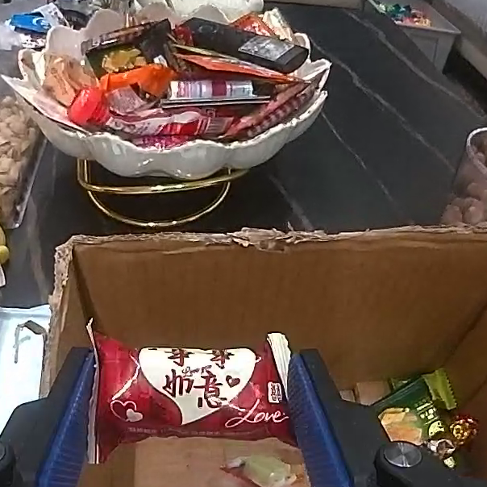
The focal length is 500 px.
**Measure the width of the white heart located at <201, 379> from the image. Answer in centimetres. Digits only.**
2.1

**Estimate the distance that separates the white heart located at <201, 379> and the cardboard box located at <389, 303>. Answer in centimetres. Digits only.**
16.7

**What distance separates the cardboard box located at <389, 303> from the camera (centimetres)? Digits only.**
24.3

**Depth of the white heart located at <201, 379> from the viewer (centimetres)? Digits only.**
11.0

